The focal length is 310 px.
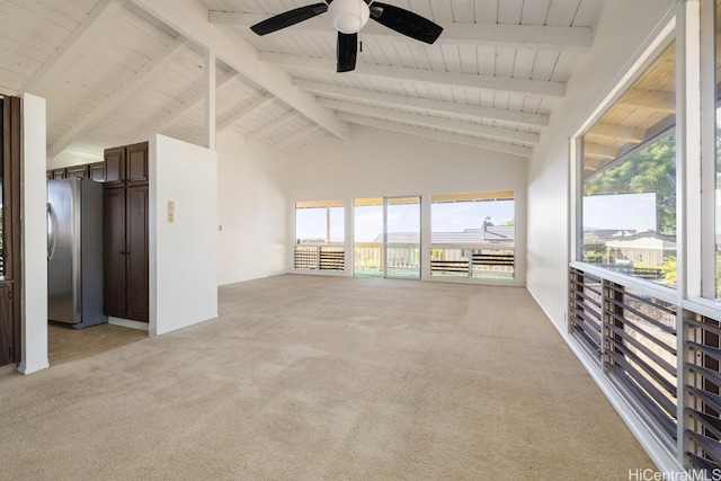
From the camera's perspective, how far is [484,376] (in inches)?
96.5

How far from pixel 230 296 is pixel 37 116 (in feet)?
12.0

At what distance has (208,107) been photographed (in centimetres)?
414

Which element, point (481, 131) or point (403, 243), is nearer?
point (481, 131)

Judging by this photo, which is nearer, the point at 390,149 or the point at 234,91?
the point at 234,91

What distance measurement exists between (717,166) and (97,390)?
3797mm

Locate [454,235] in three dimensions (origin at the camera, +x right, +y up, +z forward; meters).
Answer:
(2.18, 0.10, 7.24)

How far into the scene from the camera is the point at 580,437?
1.72 metres

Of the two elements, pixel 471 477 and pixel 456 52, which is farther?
pixel 456 52

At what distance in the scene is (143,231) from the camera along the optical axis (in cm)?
371

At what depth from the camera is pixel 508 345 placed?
3.14 m

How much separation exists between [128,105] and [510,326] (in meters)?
6.68

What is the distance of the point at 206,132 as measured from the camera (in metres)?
4.18

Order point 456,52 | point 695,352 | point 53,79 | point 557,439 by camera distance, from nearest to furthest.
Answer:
point 695,352, point 557,439, point 456,52, point 53,79

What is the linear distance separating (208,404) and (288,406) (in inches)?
20.8

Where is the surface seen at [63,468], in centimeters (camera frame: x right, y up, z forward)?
(-143, -109, 150)

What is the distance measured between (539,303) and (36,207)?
239 inches

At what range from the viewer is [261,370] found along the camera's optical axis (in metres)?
2.58

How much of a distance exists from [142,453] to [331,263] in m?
6.91

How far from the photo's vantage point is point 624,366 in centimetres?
210

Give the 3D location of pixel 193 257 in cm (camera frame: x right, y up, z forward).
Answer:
(-211, -21, 395)

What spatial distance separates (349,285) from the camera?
6879mm

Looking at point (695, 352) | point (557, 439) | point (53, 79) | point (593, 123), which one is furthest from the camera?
point (53, 79)
